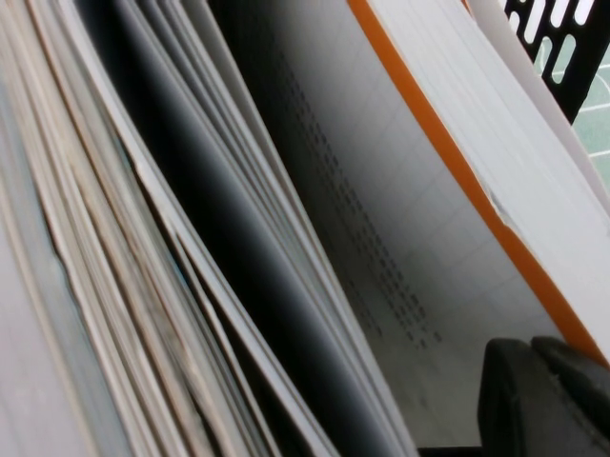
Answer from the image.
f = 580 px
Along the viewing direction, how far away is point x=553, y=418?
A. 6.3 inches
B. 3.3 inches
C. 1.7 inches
B. 3.3 inches
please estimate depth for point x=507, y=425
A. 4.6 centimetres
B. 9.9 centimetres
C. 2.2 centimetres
B. 9.9 centimetres
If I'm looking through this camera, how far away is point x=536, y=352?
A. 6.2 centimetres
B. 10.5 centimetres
B. 10.5 centimetres
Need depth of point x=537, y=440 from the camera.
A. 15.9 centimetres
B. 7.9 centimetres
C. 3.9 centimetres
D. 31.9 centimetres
B. 7.9 centimetres
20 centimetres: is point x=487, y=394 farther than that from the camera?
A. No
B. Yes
A. No
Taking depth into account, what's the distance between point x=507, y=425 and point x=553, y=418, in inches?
0.7 inches
